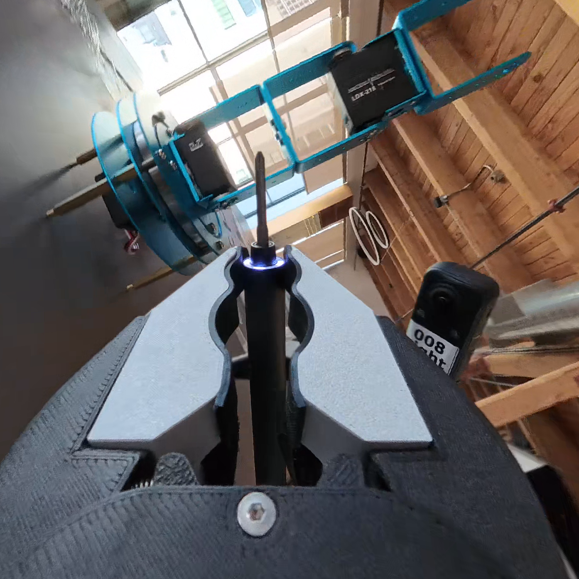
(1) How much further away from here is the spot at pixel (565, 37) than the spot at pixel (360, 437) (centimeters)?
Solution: The spot at pixel (565, 37) sits 234 cm further back.
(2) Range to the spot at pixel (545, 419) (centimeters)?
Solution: It's about 476 cm away.
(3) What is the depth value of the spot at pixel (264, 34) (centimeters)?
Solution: Roughly 373 cm from the viewpoint.
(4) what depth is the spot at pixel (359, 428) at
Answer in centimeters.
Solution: Depth: 7 cm.
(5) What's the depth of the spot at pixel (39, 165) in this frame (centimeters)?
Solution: Maybe 19 cm.
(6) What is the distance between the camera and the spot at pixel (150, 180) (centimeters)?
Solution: 17 cm, roughly.
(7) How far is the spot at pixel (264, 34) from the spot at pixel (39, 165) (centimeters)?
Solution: I'd say 453 cm.
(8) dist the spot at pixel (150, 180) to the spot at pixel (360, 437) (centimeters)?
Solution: It's about 16 cm.
